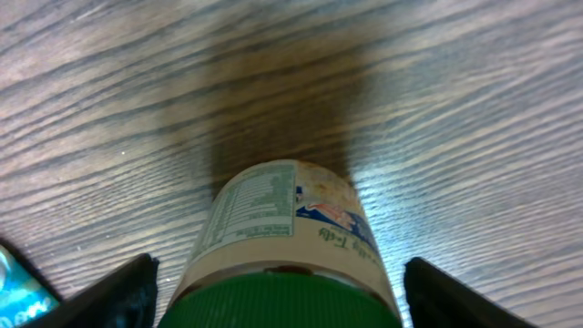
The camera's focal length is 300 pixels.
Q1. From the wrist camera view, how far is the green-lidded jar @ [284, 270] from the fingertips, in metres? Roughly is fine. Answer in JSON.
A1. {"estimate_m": 0.03}

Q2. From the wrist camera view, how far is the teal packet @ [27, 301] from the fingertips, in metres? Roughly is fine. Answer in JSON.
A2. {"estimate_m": 0.14}

